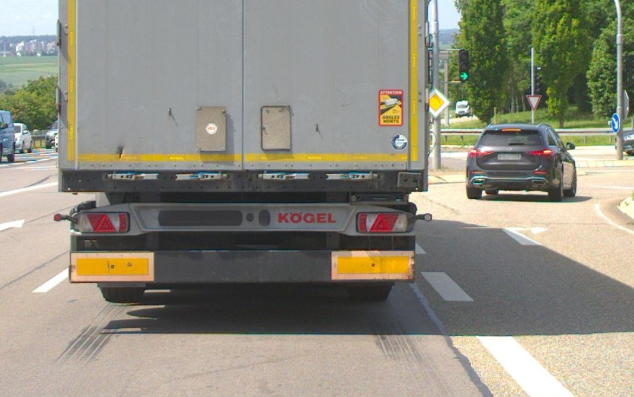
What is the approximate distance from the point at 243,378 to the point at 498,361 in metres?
1.81

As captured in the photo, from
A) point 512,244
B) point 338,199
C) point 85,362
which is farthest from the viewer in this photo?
point 512,244

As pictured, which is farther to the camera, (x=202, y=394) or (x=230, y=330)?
(x=230, y=330)

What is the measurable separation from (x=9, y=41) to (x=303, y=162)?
2130 millimetres

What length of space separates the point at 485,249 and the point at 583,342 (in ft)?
31.6

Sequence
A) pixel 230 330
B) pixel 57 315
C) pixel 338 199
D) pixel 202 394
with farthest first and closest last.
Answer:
pixel 338 199 > pixel 57 315 > pixel 230 330 > pixel 202 394

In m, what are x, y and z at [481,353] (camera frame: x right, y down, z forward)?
(1.08, 1.01, 13.38)

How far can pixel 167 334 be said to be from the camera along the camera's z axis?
14.2 meters

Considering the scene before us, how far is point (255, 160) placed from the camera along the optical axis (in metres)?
13.7

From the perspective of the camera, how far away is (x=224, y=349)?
13.3 metres

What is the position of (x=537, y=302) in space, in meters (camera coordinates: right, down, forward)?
(1.86, 0.86, 17.18)

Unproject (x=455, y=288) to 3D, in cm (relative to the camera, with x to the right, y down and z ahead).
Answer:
(125, 80, 1834)

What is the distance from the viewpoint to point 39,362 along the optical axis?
41.1ft

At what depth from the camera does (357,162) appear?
539 inches

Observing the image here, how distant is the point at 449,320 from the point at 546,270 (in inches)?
219

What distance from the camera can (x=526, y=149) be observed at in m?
37.6

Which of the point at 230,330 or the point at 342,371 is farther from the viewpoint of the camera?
the point at 230,330

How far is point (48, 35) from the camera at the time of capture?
13488mm

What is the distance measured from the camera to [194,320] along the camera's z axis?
15.2m

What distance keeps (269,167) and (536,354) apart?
2169mm

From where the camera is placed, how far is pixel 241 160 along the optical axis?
13706 mm

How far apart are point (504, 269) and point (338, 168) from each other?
23.6ft

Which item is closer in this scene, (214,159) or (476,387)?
(476,387)
